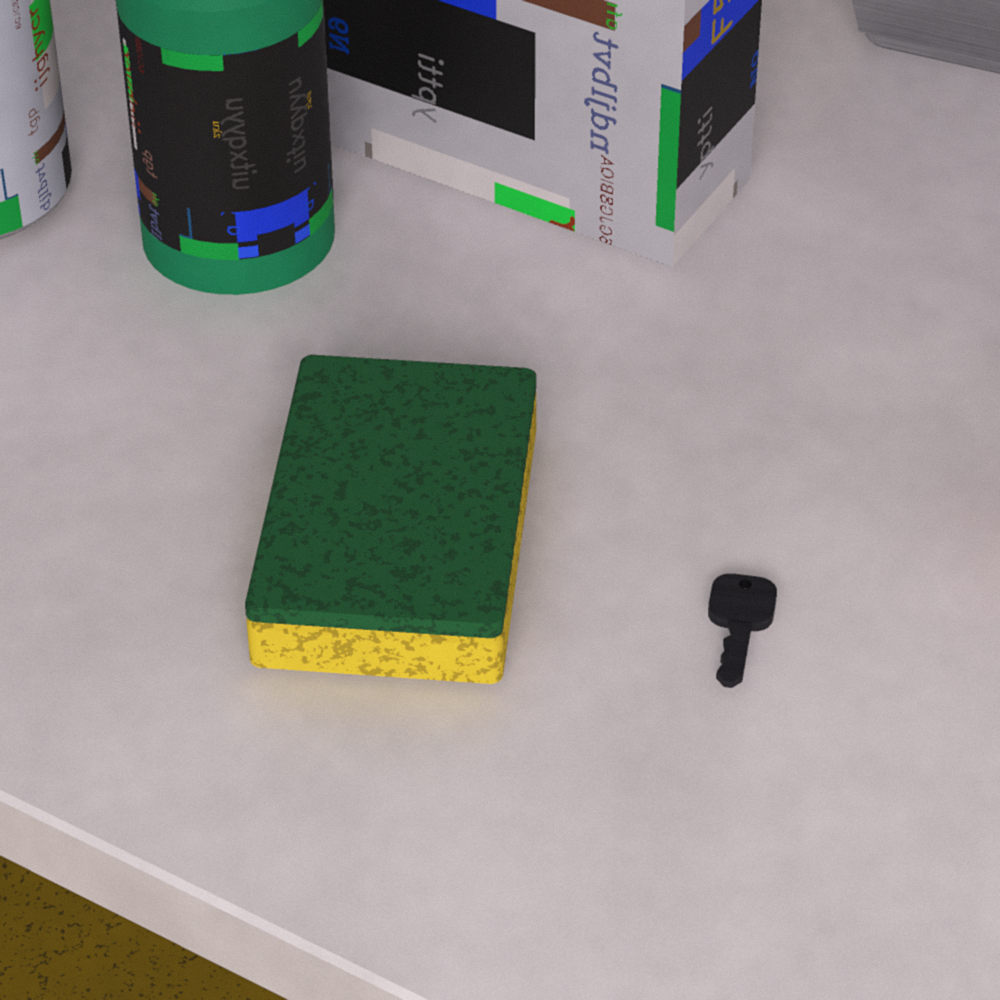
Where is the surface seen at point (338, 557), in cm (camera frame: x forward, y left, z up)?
(85.2, 4.7, -1.7)

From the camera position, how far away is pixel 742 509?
2.968 feet

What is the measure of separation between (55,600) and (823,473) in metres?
0.241

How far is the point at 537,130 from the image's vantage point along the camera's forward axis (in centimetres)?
98.6

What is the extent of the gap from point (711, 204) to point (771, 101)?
7.9 cm

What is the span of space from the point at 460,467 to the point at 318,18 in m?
0.162

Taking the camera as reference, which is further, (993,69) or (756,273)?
(993,69)

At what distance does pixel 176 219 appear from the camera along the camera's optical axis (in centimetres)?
96.6

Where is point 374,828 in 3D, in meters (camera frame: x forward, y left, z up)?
(0.811, 0.035, -0.091)

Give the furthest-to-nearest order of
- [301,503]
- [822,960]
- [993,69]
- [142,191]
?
1. [993,69]
2. [142,191]
3. [301,503]
4. [822,960]

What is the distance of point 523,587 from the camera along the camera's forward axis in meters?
0.880

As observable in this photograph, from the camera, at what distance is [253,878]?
798mm

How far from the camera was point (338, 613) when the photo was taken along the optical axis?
83.6cm

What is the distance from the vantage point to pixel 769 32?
1095mm

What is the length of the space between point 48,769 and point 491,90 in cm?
29.5

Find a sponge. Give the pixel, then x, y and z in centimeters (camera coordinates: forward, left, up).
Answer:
(395, 520), at (86.4, 3.1, -0.6)

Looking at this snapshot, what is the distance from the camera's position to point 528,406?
90.1cm

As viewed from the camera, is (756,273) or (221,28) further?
(756,273)
